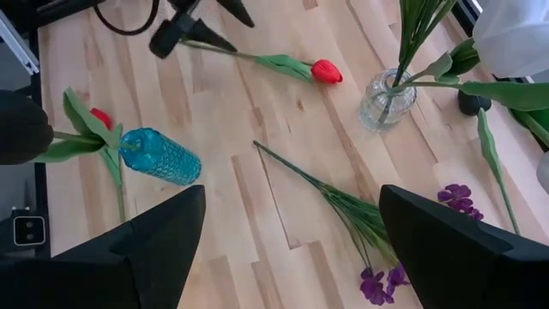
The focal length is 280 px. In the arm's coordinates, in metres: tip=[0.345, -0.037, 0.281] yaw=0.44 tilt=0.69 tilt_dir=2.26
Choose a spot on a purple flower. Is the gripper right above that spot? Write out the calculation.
Purple flower: at (376, 295)
Where the gripper would land: (322, 228)
Offset right in the picture ≈ 0.059 m
Offset up in the picture ≈ -0.076 m
Picture right, in the arm's axes = (cos(yaw), sin(yaw)) = (cos(0.44), sin(0.44)) = (0.905, 0.426)
Picture up, in the arm's axes = (-sin(yaw), cos(yaw)) = (-0.426, 0.905)
Move = offset right * picture right + offset up * picture up = 0.059 * (0.905, 0.426) + (-0.076) * (-0.426, 0.905) = (0.086, -0.044) m
New position = tip + move = (0.345, -0.037) + (0.086, -0.044) = (0.431, -0.081) m
Distance to move = sqrt(0.086^2 + (-0.044)^2) = 0.097 m
Lined up (within 0.02 m)? 0.097 >= 0.02, so no
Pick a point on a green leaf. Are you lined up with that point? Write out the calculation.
Green leaf: at (283, 63)
Where the gripper would land: (322, 228)
Offset right in the picture ≈ -0.049 m
Offset up in the picture ≈ 0.261 m
Picture right, in the arm's axes = (cos(yaw), sin(yaw)) = (cos(0.44), sin(0.44)) = (0.905, 0.426)
Picture up, in the arm's axes = (-sin(yaw), cos(yaw)) = (-0.426, 0.905)
Move = offset right * picture right + offset up * picture up = -0.049 * (0.905, 0.426) + 0.261 * (-0.426, 0.905) = (-0.156, 0.215) m
New position = tip + move = (0.345, -0.037) + (-0.156, 0.215) = (0.189, 0.178) m
Distance to move = sqrt((-0.156)^2 + 0.215^2) = 0.266 m
Lined up (within 0.02 m)? 0.266 >= 0.02, so no
